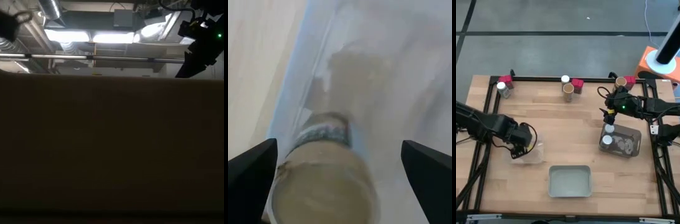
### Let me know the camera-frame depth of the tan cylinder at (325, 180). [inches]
4.1 inches

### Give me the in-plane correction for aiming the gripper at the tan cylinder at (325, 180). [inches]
Left 0.2 inches / down 0.5 inches

